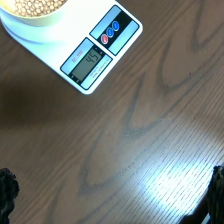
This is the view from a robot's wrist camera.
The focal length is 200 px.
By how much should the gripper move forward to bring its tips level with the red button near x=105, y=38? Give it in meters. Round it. roughly 0.27 meters
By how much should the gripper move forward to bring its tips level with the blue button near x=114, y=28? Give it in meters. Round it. roughly 0.28 meters
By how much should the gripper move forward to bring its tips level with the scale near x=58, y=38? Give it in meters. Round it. roughly 0.26 meters
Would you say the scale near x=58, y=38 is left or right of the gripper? left
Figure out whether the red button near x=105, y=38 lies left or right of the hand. left
